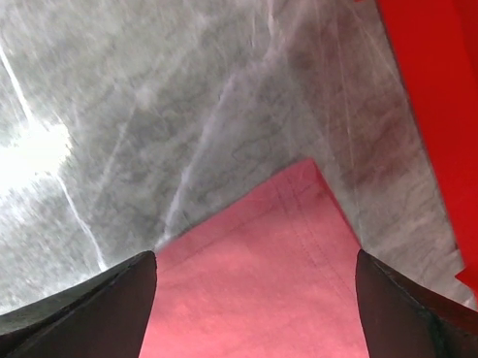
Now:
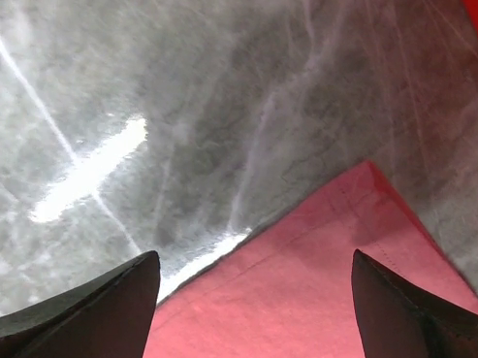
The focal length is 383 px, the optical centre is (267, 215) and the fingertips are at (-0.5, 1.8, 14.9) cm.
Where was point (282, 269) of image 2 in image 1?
[228, 254]
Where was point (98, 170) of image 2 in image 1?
[49, 122]
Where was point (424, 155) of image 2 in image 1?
[351, 151]
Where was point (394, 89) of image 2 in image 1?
[332, 91]
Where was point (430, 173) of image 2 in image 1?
[354, 167]
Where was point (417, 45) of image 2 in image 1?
[351, 58]
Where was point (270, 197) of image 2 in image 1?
[218, 172]
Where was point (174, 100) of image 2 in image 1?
[141, 65]
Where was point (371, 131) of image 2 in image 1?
[312, 123]
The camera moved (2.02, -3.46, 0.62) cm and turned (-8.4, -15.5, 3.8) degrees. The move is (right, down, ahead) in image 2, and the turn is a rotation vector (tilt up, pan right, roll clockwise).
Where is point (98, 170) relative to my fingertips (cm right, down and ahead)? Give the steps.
Same point in image 1: (49, 122)
Lens distortion: small
Without the rotation = (49, 122) rotated by (8.4, 15.5, -3.8) degrees = (158, 84)
Parallax in y = 84 - 170 = -86 px
Pixels from centre = 84 - 215 = -131 px
Depth = (focal length * move down - pixels from centre * move ahead) / parallax = (383 * (-3.46) - (-131) * 0.62) / (-86) = (-1325.18 - (-81.22)) / (-86) = -1243.96 / (-86) = 14.5 cm
Right of the camera = (x - centre x) * depth / focal length = (98 - 267) * 14.5 / 383 = -6.4 cm
Down from the camera = (y - centre y) * depth / focal length = (170 - 215) * 14.5 / 383 = -1.7 cm
Offset = (right, down, depth) - fingertips = (-6.4, -1.7, 14.5) - (-0.5, 1.8, 14.9) = (-5.9, -3.5, -0.4) cm
Would closing now pinch that exact spot? no
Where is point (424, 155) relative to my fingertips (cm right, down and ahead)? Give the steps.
Same point in image 1: (351, 151)
Lens distortion: small
Without the rotation = (351, 151) rotated by (8.4, 15.5, -3.8) degrees = (468, 71)
Parallax in y = 71 - 155 = -84 px
Pixels from centre = 71 - 215 = -144 px
Depth = (focal length * move down - pixels from centre * move ahead) / parallax = (383 * (-3.46) - (-144) * 0.62) / (-84) = (-1325.18 - (-89.28)) / (-84) = -1235.9 / (-84) = 14.7 cm
Right of the camera = (x - centre x) * depth / focal length = (424 - 267) * 14.7 / 383 = 6.0 cm
Down from the camera = (y - centre y) * depth / focal length = (155 - 215) * 14.7 / 383 = -2.3 cm
Offset = (right, down, depth) - fingertips = (6.0, -2.3, 14.7) - (-0.5, 1.8, 14.9) = (6.5, -4.1, -0.2) cm
Would closing now pinch that exact spot? no
